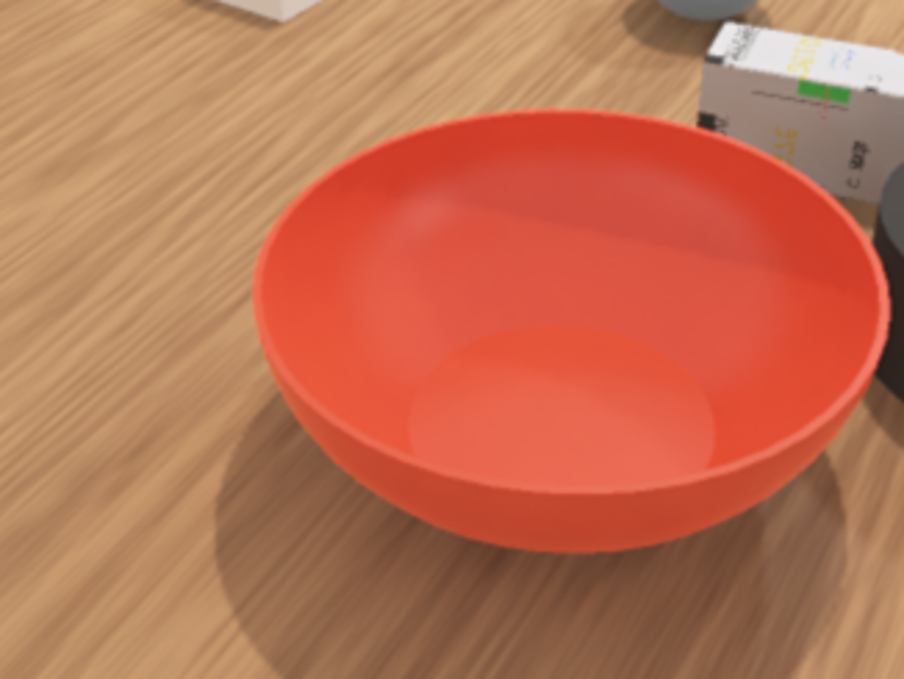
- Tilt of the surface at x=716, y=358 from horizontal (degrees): 39
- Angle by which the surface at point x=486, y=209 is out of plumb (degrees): 33
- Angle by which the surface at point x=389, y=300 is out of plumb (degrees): 43
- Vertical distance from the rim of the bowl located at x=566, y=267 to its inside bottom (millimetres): 58
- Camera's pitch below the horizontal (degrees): 40
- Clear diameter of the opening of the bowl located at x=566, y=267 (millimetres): 170
